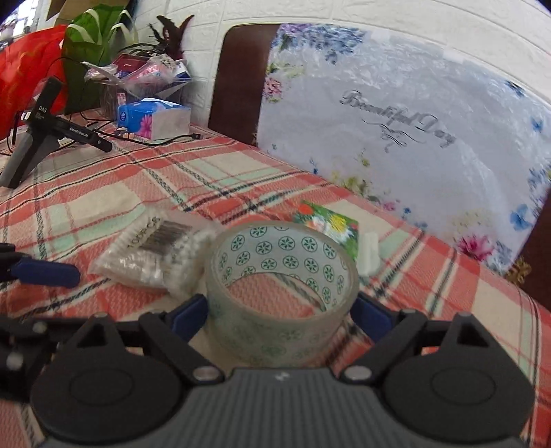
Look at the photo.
Estimate how far from the lens the plaid tablecloth near <103, 203> is. In centimetres, please. Leave out the unit.
Answer: 21.5
From the camera's point of view, which is nearer: pixel <204, 377> or pixel <184, 216>?
Answer: pixel <204, 377>
If I'm looking through this camera, how far away is pixel <165, 115>? In centimetres, please. Leave out the unit.
Answer: 37.1
